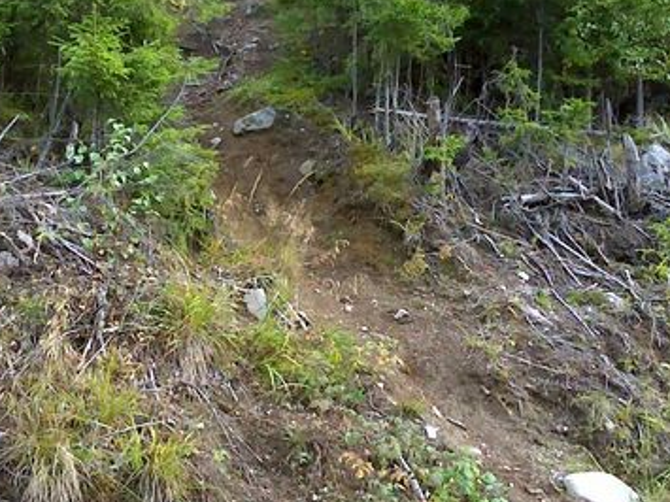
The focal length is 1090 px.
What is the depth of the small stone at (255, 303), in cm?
648.4
